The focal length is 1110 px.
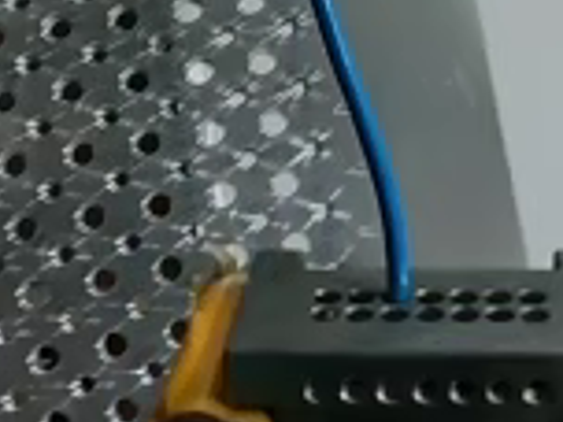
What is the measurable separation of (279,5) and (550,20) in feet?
0.294

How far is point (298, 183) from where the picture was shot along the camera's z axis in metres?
0.350

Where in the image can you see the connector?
(431, 342)

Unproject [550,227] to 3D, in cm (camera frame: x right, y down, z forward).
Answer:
(8.7, 0.6, 35.6)

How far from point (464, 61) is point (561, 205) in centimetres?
5.7

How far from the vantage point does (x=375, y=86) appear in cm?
35.3

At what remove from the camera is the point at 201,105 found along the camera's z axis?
1.151 feet

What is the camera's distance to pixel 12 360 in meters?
0.346

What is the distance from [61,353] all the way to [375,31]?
138 millimetres

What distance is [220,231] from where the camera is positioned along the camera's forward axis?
34.9 cm

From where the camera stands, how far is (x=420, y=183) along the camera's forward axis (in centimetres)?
35.1

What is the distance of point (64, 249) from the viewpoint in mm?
351

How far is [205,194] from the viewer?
13.76 inches

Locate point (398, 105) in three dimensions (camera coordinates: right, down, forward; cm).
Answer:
(3.7, -3.4, 35.2)
